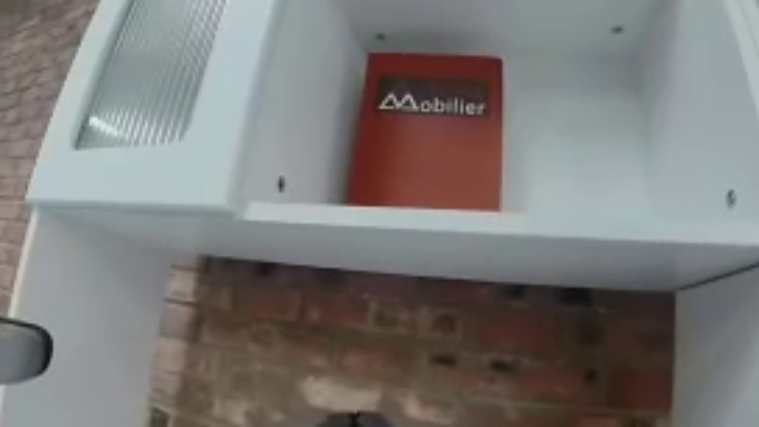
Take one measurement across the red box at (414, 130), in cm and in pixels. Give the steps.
Actual span ≈ 17.0 cm
Edges: (355, 128), (500, 134)
Span in the image = √((500 - 355)² + (134 - 128)²) = 145 px
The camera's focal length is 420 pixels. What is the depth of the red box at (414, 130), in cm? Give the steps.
Depth = focal length · actual span / span in the image = 420 · 17.0 / 145 = 49.2 cm
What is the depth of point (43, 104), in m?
1.058
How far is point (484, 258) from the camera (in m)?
0.355
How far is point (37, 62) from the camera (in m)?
1.158
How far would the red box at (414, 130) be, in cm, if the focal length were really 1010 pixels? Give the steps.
Depth = focal length · actual span / span in the image = 1010 · 17.0 / 145 = 118.4 cm
